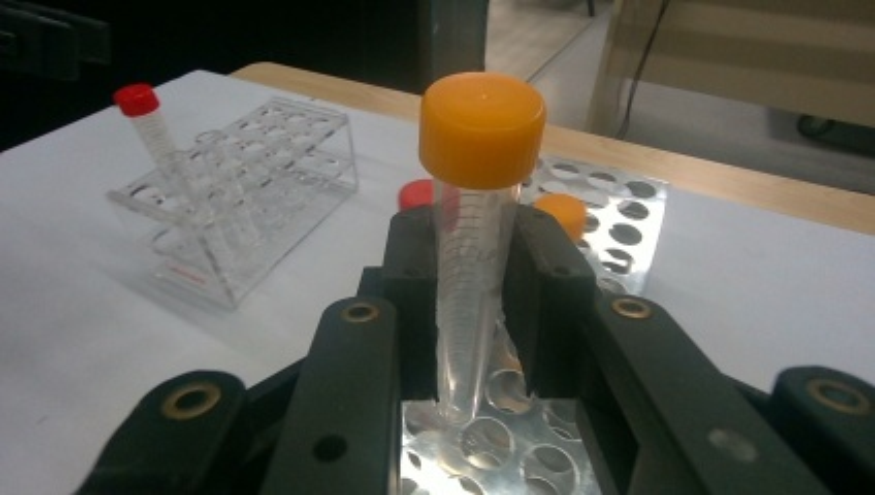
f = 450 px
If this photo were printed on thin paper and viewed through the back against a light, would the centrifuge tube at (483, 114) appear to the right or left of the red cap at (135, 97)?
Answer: left
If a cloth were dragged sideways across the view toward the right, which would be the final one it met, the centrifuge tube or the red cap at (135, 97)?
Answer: the centrifuge tube
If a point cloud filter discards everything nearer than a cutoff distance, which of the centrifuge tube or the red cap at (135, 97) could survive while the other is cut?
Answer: the red cap
